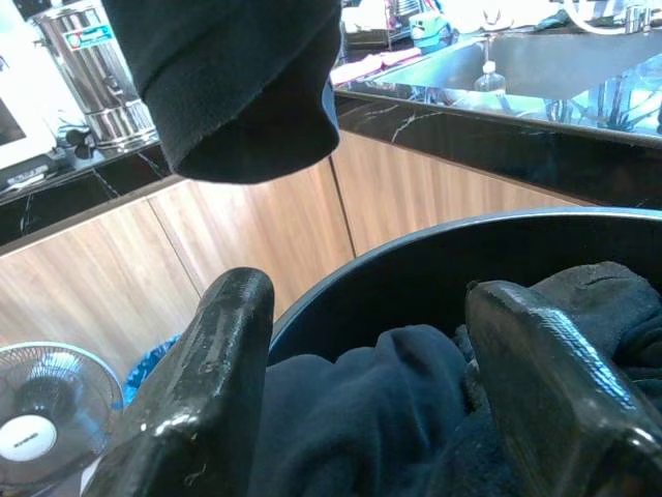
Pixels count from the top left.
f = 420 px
distance from camera to the dark navy cloth seen at (351, 415)? A rough figure will do.
It's 141 mm away.
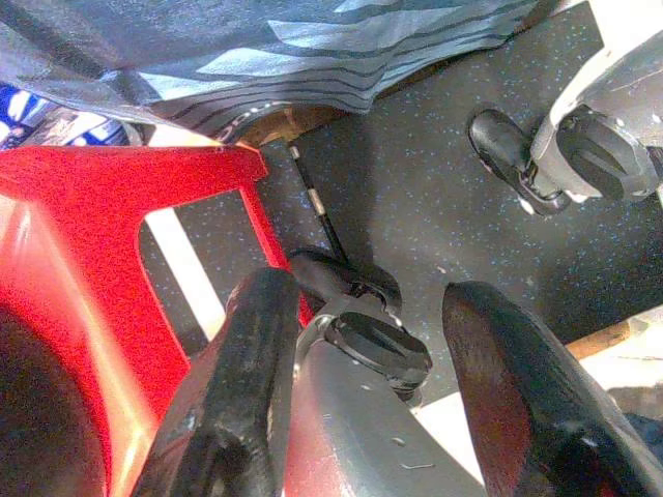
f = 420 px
distance from camera to the spot at pixel (348, 270)? A rough figure will do.
It's 670 mm away.
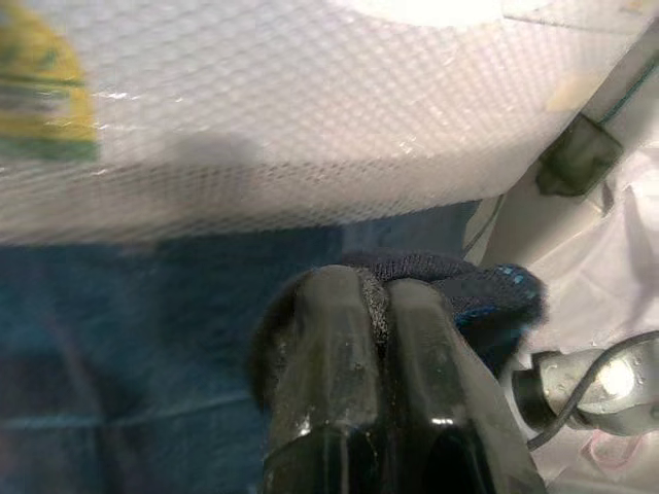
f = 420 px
distance from camera to the dark blue knitted cloth seen at (483, 294)? A rough figure will do.
It's 110 mm away.
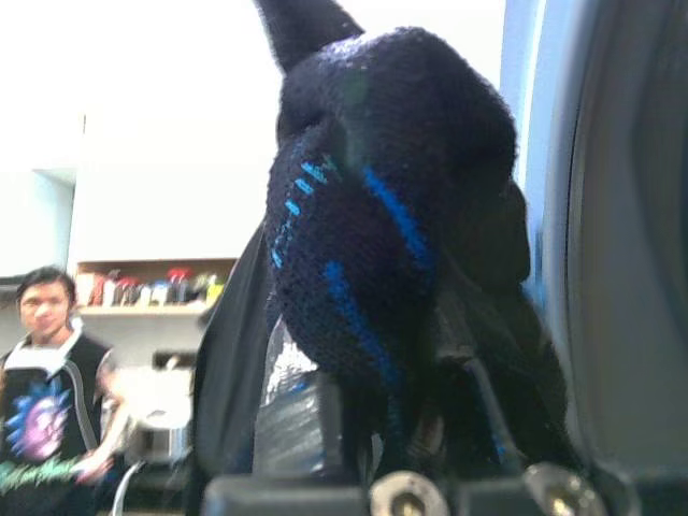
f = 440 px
distance from camera to the spot at pixel (313, 255)? A rough figure will do.
It's 55 mm away.
